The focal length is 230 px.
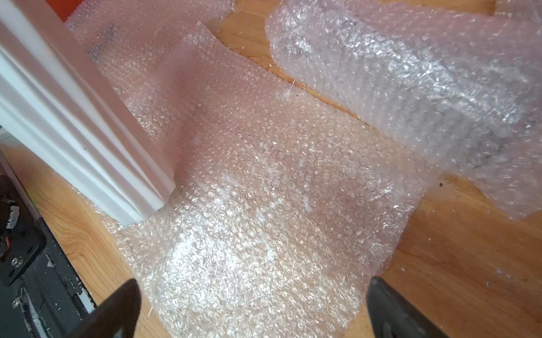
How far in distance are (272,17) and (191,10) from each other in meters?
0.274

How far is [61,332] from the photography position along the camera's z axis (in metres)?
0.276

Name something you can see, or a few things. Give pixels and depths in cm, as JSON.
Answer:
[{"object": "white ribbed vase", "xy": [37, 74], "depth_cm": 15.9}]

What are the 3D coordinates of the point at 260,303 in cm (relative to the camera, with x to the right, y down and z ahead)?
(-1.2, 12.6, 24.0)

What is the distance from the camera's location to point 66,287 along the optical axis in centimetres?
29.7

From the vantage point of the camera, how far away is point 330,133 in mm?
285

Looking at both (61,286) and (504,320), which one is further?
(61,286)

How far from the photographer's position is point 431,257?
0.226m

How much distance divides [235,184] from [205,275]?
101mm

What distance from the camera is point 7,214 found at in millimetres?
335

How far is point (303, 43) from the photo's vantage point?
243 mm

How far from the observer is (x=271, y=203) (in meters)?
0.272

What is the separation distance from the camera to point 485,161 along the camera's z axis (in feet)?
0.592

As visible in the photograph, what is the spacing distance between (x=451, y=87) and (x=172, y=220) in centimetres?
30.5

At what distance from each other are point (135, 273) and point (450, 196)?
1.161 feet

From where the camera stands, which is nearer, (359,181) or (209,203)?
(359,181)

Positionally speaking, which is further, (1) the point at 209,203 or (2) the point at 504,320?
(1) the point at 209,203

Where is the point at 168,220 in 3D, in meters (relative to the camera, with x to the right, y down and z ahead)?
(-0.132, 0.061, 0.293)
